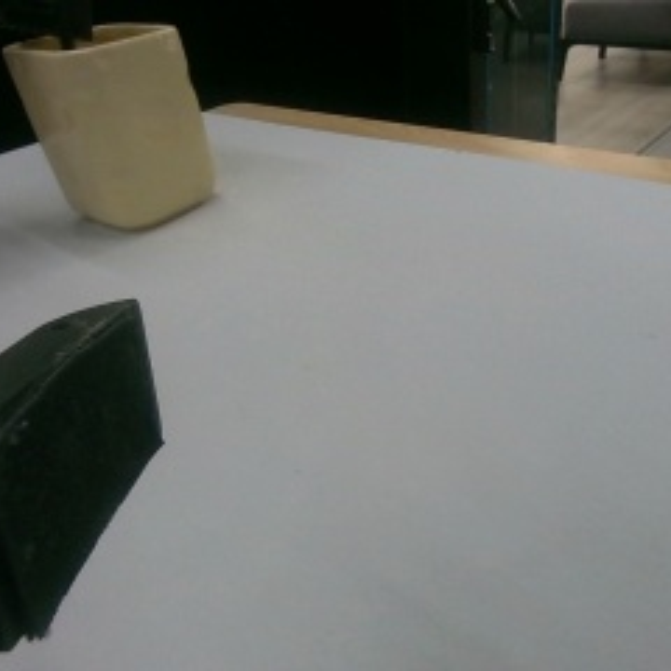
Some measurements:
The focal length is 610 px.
Is the cup at 107,93 more than 20cm wide, edge to edge?
No
